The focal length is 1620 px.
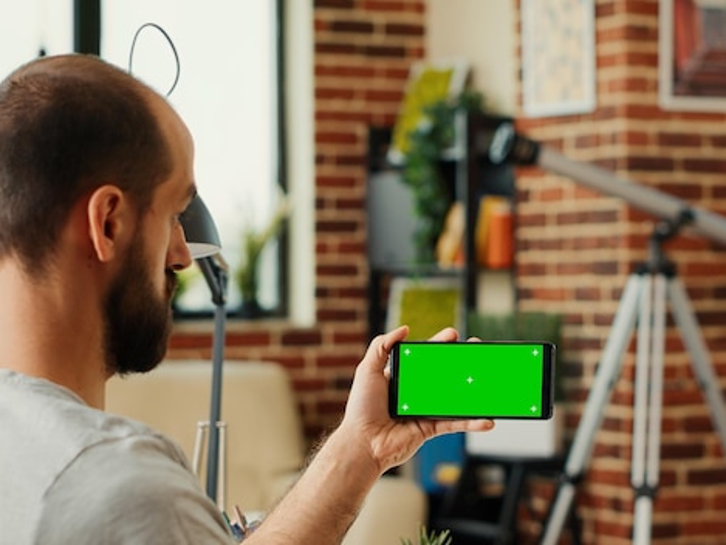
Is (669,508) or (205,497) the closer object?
(205,497)

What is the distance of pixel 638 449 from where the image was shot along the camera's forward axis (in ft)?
14.7

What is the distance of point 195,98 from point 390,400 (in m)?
4.11

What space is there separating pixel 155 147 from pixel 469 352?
0.42 meters

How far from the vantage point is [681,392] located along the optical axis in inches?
188

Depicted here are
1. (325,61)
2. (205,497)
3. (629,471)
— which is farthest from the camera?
(325,61)

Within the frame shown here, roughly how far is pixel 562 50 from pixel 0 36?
1.81m

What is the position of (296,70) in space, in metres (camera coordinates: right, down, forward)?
(-0.23, -0.71, 5.69)

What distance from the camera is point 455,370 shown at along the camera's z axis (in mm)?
1570

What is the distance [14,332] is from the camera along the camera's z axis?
1.31 m

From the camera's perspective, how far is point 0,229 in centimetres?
132

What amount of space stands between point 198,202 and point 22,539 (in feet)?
2.95

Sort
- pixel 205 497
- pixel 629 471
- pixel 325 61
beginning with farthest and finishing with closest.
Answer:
pixel 325 61, pixel 629 471, pixel 205 497

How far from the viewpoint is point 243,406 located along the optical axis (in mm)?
5151

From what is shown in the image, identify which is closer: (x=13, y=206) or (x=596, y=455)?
(x=13, y=206)

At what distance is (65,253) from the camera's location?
1.31 meters

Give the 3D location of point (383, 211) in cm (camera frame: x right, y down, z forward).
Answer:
(7, -21, 558)

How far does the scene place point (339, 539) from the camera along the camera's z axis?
1.44 m

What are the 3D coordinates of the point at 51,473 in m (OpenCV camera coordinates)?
(-0.23, 0.15, 1.19)

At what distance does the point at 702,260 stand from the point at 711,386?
1.50 feet

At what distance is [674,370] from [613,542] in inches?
21.0

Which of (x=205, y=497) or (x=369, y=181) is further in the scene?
(x=369, y=181)

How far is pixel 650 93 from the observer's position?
476 cm
